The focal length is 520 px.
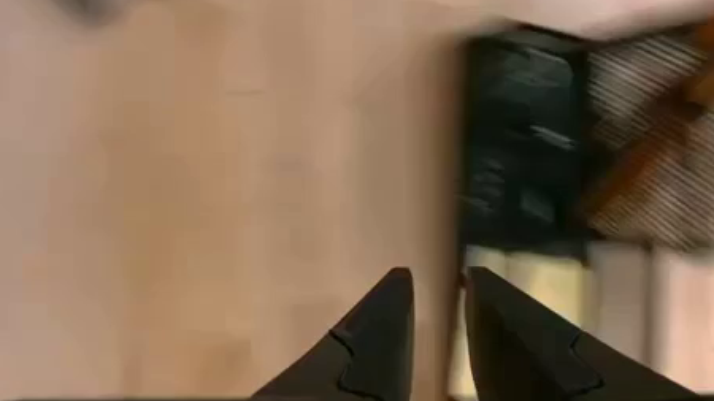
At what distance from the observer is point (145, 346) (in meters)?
0.21

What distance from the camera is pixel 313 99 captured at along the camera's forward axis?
0.23 m

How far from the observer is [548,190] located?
0.27 m

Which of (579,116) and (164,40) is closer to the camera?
(164,40)

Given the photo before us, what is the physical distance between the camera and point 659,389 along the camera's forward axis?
5.8 cm

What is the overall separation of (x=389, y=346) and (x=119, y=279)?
0.16 meters

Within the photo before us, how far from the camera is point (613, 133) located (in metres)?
0.26

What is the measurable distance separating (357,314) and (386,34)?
0.20m

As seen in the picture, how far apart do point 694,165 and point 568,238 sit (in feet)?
0.25

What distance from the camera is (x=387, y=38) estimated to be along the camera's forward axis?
9.82 inches

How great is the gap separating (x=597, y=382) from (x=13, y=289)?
7.73 inches

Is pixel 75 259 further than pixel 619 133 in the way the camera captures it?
No

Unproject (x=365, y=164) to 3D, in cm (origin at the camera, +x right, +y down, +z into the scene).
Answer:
(0.5, -1.7, 24.6)

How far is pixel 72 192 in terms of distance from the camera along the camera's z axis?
0.639ft

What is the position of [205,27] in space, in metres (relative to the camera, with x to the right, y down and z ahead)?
(-0.060, -0.069, 0.213)

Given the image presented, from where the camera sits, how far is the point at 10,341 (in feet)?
0.62

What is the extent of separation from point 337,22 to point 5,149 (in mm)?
138

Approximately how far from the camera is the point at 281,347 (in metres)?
0.23

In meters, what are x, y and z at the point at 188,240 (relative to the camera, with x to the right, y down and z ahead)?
(-0.067, 0.016, 0.213)
